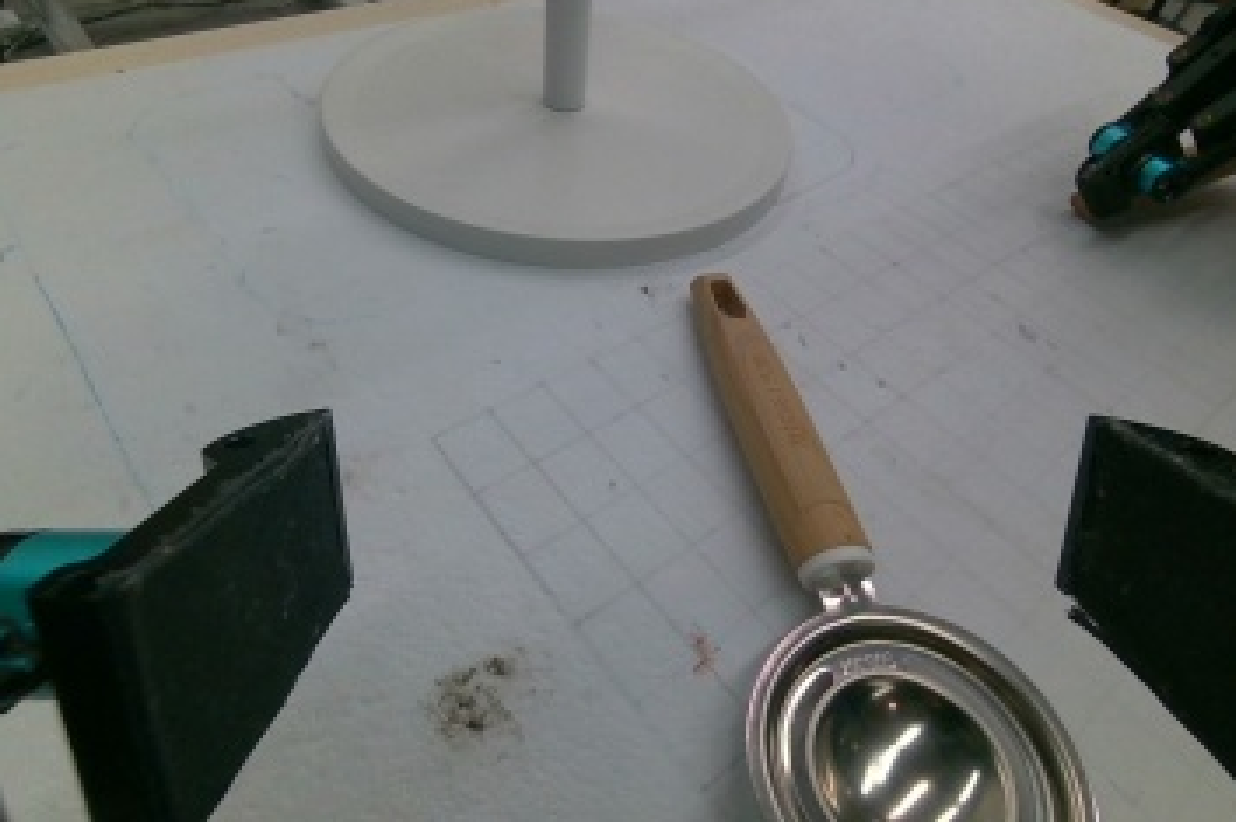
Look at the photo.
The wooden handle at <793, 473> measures 2.1 centimeters across.
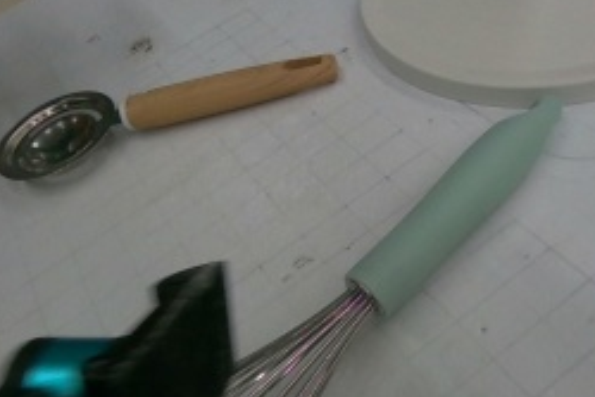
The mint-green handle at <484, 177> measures 2.3 centimeters across.
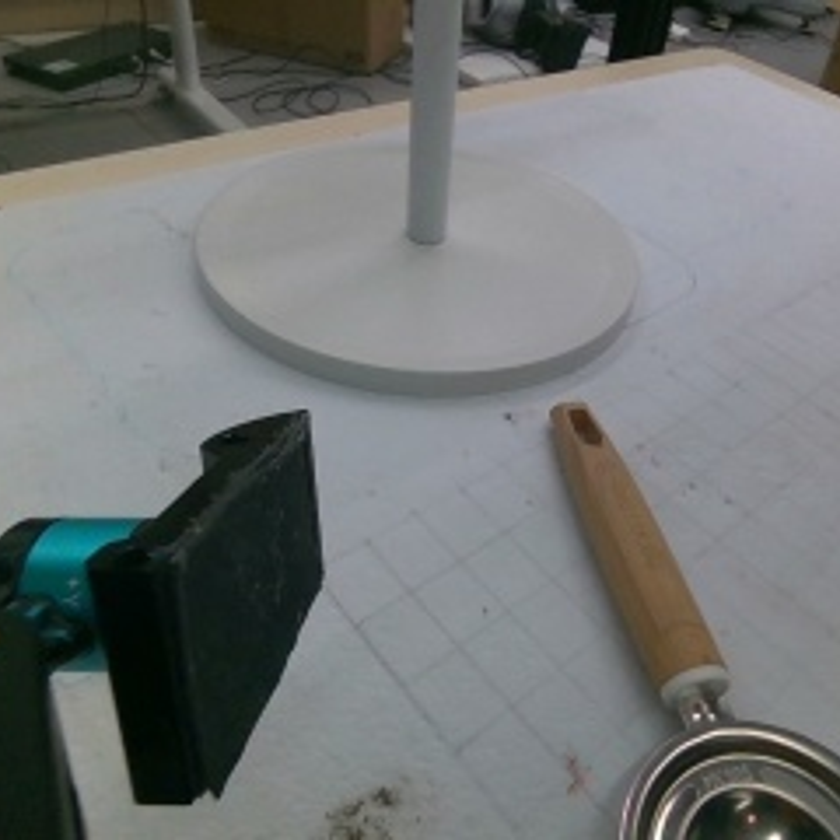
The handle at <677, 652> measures 2.2 centimeters across.
